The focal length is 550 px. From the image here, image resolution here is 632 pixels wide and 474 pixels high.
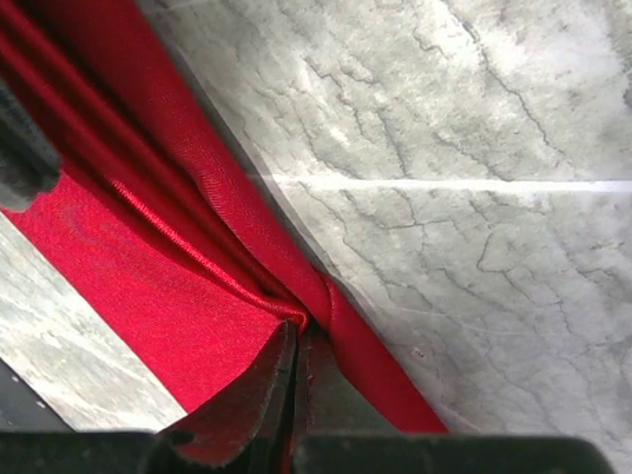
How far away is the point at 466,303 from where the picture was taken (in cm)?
12.2

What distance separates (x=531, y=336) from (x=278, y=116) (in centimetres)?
7.3

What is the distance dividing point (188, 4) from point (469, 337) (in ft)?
0.312

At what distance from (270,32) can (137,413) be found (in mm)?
201

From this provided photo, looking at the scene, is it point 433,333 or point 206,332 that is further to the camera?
point 206,332

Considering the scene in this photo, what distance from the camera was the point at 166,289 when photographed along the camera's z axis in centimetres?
15.7

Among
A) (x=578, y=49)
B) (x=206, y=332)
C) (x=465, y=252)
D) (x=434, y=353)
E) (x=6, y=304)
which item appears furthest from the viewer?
(x=6, y=304)

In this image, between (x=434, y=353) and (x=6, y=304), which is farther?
(x=6, y=304)

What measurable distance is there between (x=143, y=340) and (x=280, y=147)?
96 millimetres

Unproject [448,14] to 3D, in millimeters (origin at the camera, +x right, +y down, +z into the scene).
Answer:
(22, -36, 90)

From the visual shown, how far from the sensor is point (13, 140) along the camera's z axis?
3.66 inches

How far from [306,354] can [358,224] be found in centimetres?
3.1

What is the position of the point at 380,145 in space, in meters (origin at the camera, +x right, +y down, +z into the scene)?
(0.013, -0.018, 0.110)

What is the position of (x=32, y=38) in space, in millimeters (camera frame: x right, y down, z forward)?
(-63, -44, 123)

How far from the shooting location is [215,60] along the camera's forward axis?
0.116 metres

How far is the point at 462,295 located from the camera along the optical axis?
0.397ft

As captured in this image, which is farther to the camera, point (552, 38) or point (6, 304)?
point (6, 304)

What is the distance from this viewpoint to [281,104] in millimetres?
115

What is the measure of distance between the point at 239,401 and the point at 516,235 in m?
0.061

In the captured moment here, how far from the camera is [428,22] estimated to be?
92mm

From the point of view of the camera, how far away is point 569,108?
0.293 feet

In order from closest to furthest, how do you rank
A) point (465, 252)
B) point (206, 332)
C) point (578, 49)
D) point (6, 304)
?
point (578, 49) → point (465, 252) → point (206, 332) → point (6, 304)

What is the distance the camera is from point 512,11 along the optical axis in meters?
0.086
